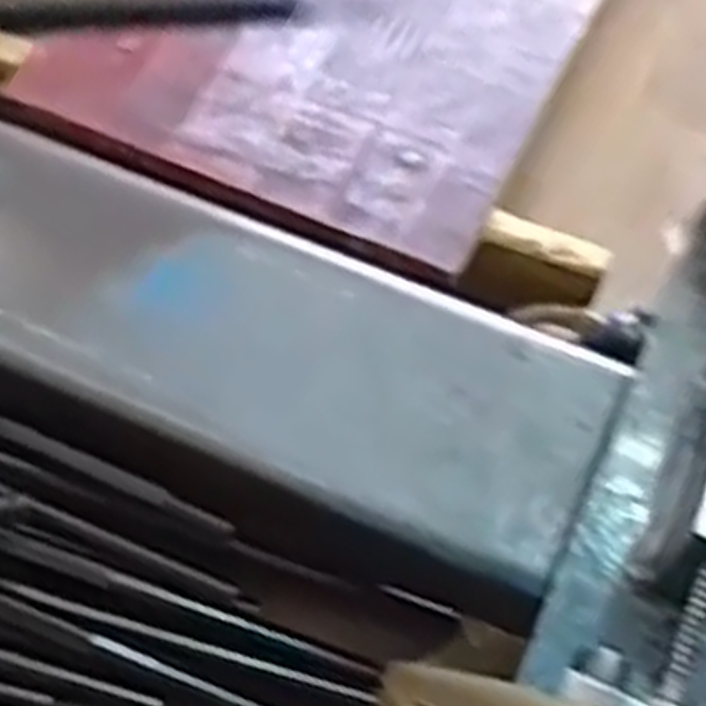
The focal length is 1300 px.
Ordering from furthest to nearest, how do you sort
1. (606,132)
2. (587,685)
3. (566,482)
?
(606,132)
(566,482)
(587,685)

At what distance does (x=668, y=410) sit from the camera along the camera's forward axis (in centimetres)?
37.5

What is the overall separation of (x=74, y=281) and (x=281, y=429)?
80 millimetres

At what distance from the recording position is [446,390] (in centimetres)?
38.4

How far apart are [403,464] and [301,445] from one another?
0.098 ft

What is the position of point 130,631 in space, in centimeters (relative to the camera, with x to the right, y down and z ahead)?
(-6.6, 8.3, 38.4)

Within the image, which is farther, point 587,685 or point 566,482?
point 566,482

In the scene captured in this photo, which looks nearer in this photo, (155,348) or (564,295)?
(155,348)

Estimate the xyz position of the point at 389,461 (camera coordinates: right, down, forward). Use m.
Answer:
(0.010, 0.031, 0.376)

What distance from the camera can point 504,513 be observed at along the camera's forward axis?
1.210ft

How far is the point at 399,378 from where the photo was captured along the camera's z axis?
1.259 feet

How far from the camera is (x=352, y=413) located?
0.380 m

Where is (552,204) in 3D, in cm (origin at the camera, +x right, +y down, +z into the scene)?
(7.9, -5.9, 52.2)

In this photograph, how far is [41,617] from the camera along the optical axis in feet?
1.227

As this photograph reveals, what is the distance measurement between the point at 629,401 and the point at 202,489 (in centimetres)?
13.1

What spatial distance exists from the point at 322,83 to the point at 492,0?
0.293 ft

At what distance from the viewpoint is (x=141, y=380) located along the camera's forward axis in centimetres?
38.3

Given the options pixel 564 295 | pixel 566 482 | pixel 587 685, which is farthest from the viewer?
pixel 564 295

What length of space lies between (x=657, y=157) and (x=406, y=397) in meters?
0.216

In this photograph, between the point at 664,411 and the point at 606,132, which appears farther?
the point at 606,132

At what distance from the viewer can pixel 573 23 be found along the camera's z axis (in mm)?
499

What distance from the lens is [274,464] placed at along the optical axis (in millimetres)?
375

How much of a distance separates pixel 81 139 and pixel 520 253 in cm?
15.2
